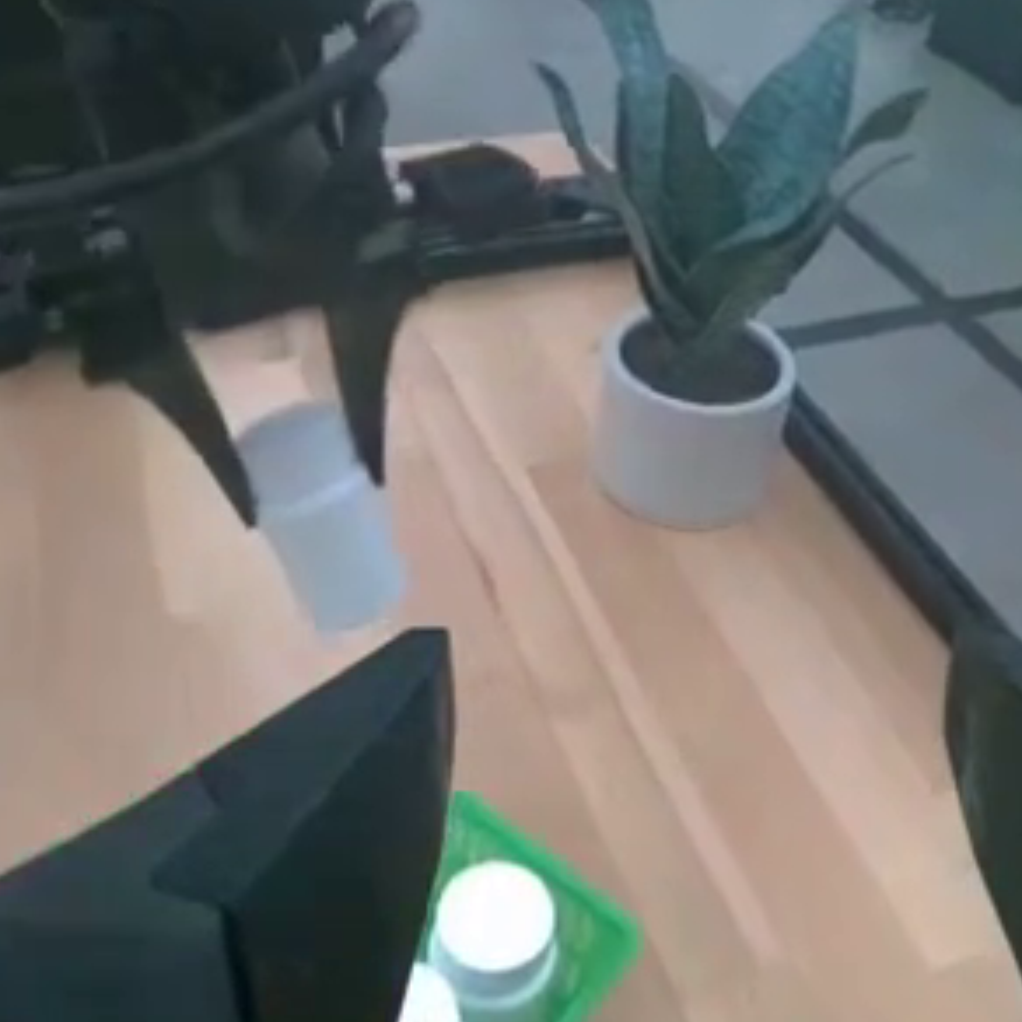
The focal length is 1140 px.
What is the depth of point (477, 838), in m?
0.400
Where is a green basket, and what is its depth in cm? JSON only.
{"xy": [600, 939], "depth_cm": 37.2}
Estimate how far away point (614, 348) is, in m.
0.568
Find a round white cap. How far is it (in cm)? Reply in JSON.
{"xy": [498, 908], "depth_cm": 34.2}
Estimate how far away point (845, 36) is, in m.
0.500
